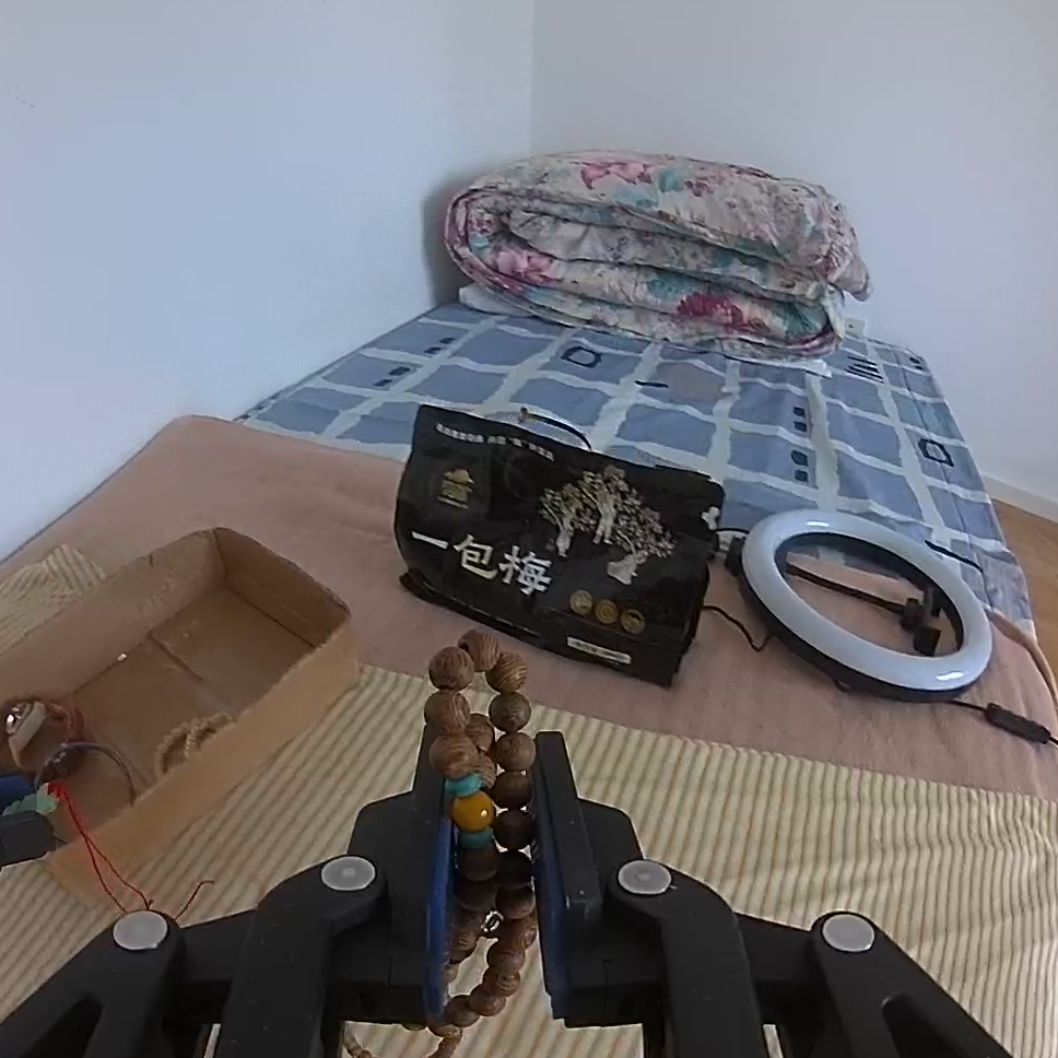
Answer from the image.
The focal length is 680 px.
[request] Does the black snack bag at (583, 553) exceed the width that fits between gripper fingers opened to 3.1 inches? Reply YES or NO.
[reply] YES.
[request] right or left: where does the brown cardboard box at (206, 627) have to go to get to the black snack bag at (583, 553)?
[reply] right
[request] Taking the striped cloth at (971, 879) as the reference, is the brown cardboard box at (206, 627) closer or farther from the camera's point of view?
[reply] farther
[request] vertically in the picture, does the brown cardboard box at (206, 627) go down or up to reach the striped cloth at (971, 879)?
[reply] down
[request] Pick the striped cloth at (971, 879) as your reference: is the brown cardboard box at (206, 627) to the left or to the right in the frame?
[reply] left
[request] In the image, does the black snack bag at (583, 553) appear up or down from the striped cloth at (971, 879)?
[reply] up
